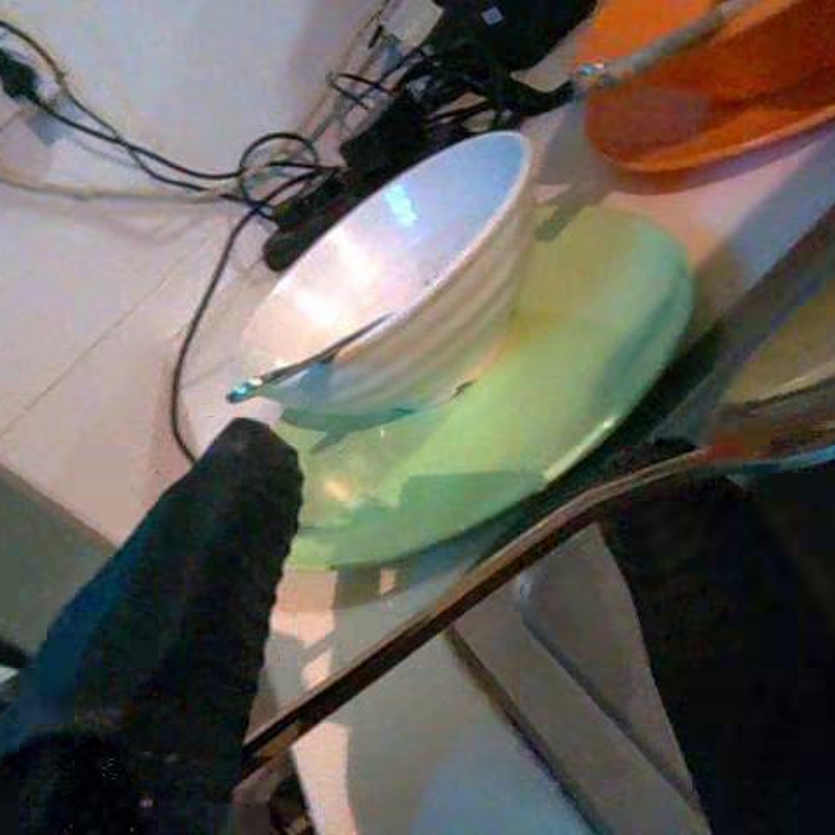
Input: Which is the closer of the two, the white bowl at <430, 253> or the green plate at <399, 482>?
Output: green plate
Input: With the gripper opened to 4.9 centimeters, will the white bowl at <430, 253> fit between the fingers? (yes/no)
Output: No.
